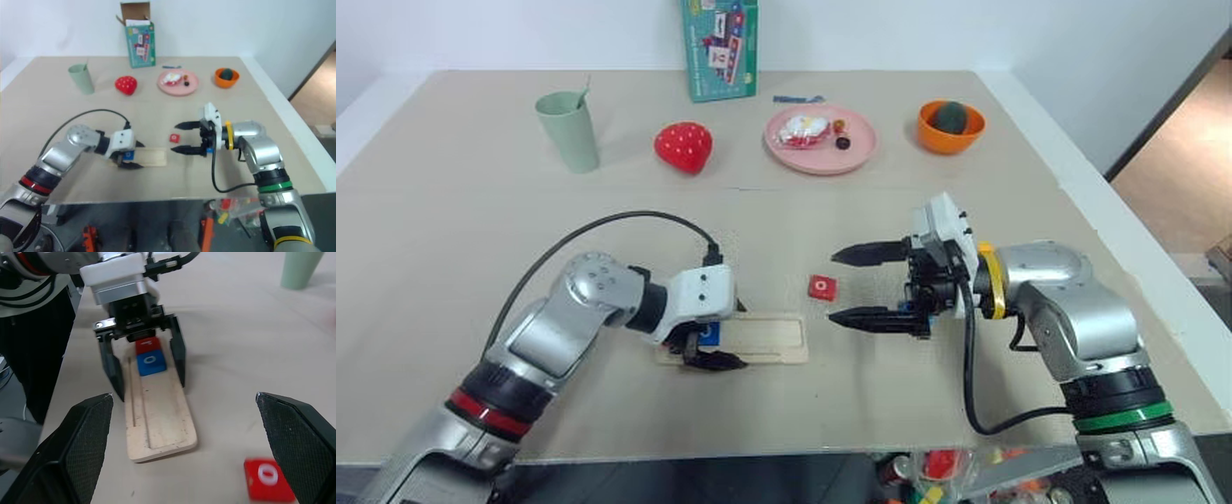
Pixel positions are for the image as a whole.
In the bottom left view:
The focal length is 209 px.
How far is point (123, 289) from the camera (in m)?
0.160
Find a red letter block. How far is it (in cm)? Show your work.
Location: (144, 346)
Opposite edges: (136, 348), (159, 342)
Span in pixels = √((159 - 136)² + (348 - 342)²) = 24 px
Actual span ≈ 3.0 cm
Depth = focal length × actual span / span in pixels = 209 × 3.0 / 24 = 26.1 cm
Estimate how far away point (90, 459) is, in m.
0.071
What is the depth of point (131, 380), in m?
0.238
